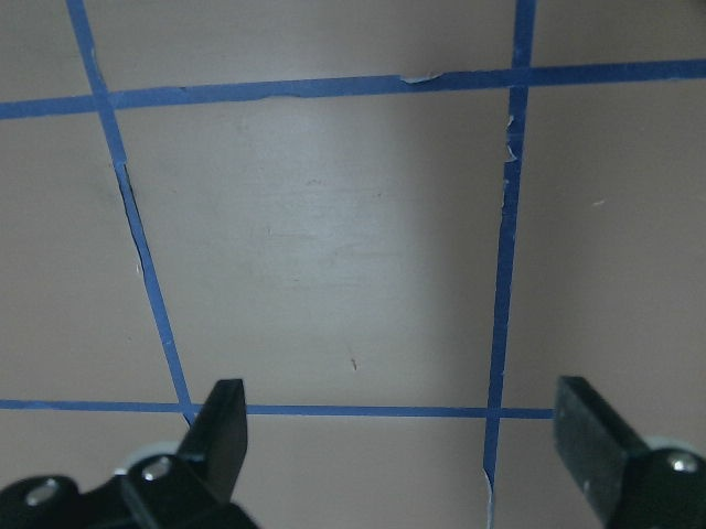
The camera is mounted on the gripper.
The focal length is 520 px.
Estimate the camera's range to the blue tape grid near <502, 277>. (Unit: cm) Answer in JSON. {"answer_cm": 33.1}
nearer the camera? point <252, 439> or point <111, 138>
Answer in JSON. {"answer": "point <111, 138>"}
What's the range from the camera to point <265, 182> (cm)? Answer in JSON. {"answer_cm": 31.5}
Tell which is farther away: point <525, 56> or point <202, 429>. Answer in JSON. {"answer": "point <525, 56>"}
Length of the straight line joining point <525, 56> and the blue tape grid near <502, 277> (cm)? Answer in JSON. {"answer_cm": 13.2}
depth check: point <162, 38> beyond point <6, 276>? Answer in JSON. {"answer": false}
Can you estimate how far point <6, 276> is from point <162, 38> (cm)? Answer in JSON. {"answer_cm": 21.3}
